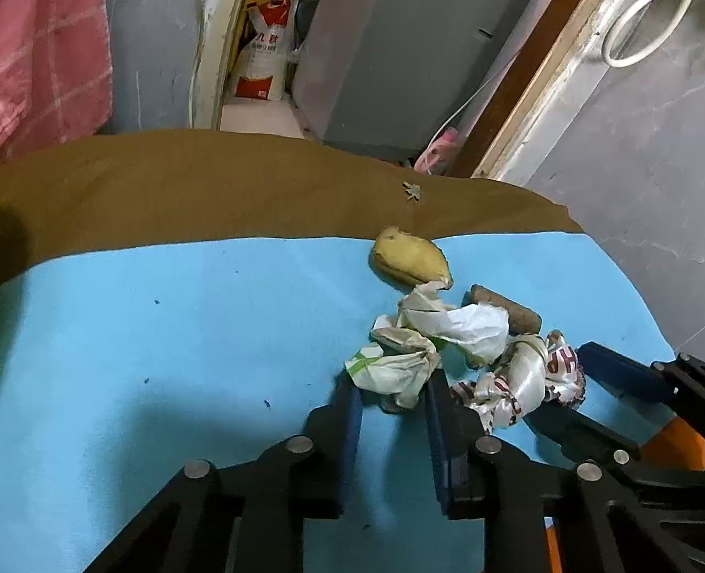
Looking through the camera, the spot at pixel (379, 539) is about 8.4 centimeters away.
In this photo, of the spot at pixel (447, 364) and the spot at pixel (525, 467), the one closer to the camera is the spot at pixel (525, 467).
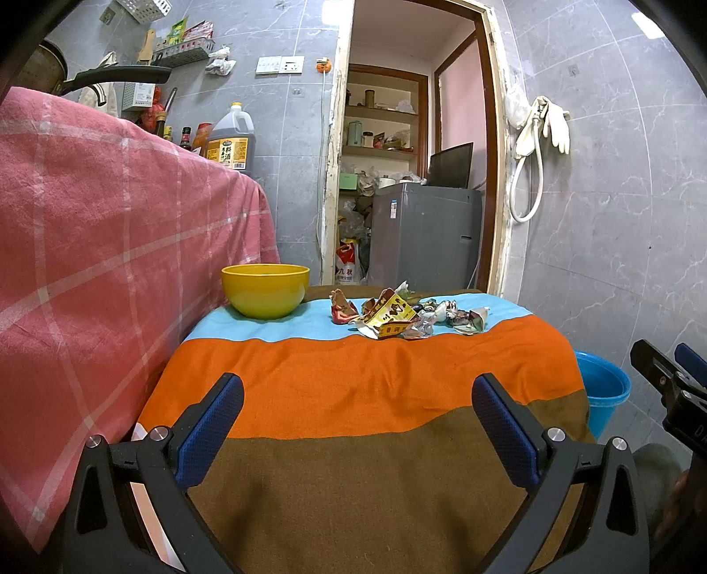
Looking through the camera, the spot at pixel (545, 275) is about 88.0 centimeters away.
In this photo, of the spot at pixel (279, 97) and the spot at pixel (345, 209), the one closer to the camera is the spot at pixel (279, 97).
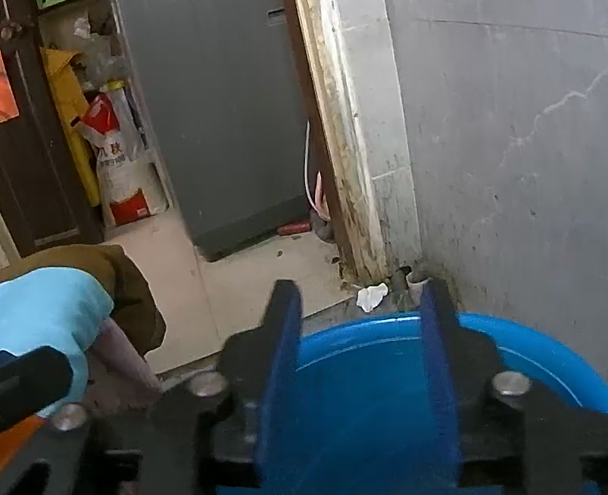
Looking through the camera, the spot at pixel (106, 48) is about 146.9 centimeters away.
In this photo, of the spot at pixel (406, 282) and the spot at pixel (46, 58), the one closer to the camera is the spot at pixel (406, 282).
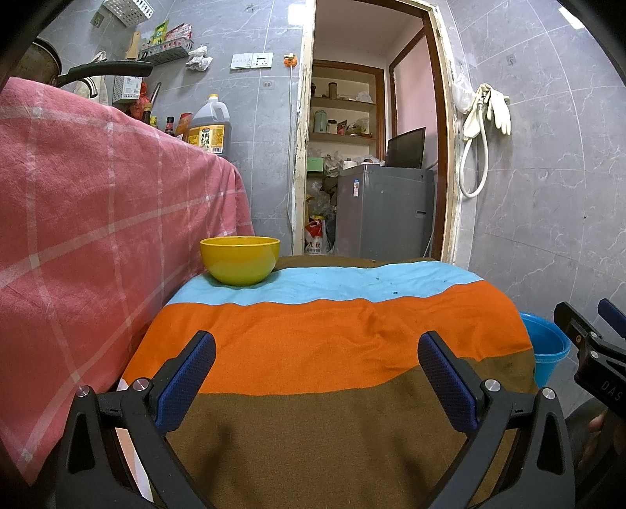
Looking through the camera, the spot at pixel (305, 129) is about 82.2 centimeters away.
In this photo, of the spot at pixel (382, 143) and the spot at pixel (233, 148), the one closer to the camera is the spot at pixel (233, 148).
